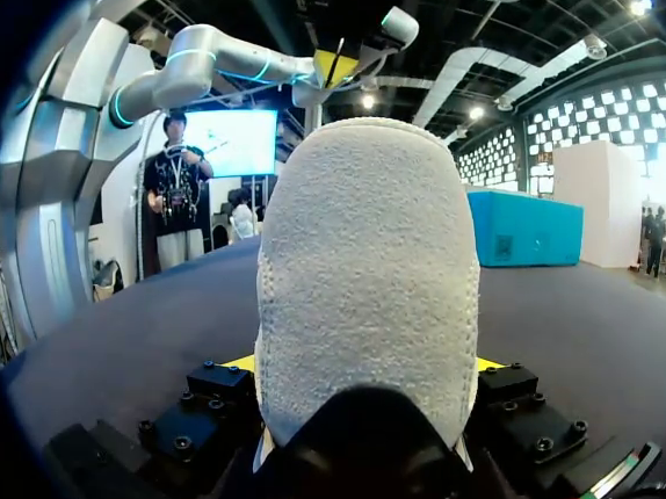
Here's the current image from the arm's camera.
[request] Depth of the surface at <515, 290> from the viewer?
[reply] 10.3in.
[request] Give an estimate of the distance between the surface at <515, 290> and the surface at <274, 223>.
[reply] 13.1in.
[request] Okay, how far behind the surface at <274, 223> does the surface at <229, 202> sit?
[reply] 160.0in.
